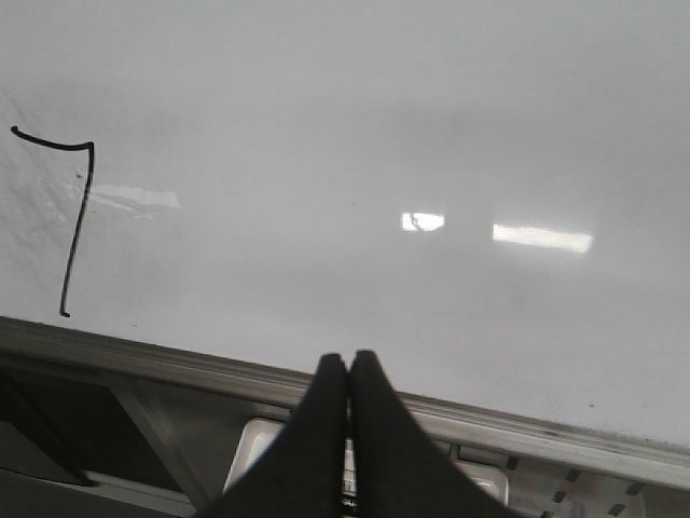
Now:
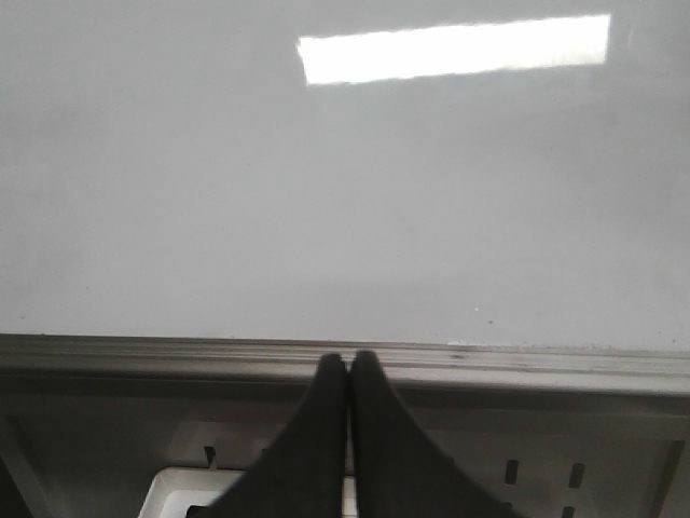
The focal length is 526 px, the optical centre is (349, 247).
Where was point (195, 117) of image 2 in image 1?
[298, 145]
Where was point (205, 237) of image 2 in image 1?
[304, 275]
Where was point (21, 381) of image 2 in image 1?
[135, 378]
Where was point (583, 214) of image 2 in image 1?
out of view
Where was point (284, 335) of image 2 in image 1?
hidden
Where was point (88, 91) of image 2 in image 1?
[187, 101]
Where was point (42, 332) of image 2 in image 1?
[153, 342]
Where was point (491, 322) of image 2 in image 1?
[588, 404]
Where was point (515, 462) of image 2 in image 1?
[577, 469]
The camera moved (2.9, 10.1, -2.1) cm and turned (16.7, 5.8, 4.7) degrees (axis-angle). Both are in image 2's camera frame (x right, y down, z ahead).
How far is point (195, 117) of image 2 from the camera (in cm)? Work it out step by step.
Same point in image 1: (298, 145)
Lens distortion: small
With the camera's turn undone = (298, 145) rotated by (-16.7, -5.8, -4.7) degrees = (242, 306)
Parallax in y = 306 - 117 = 189 px
Pixels from centre = 306 - 247 = 59 px
Depth = (focal length × move down - pixels from centre × move ahead) / parallax = (526 × 10.1 - 59 × (-2.1)) / 189 = (5312.6 - (-123.9)) / 189 = 5436.5 / 189 = 28.8 cm
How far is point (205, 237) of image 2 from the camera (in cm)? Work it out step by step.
Same point in image 1: (304, 275)
Lens distortion: small
With the camera's turn undone = (304, 275) rotated by (-16.7, -5.8, -4.7) degrees = (254, 444)
Parallax in y = 444 - 237 = 207 px
Pixels from centre = 444 - 247 = 197 px
Depth = (focal length × move down - pixels from centre × move ahead) / parallax = (526 × 10.1 - 197 × (-2.1)) / 207 = (5312.6 - (-413.7)) / 207 = 5726.3 / 207 = 27.7 cm
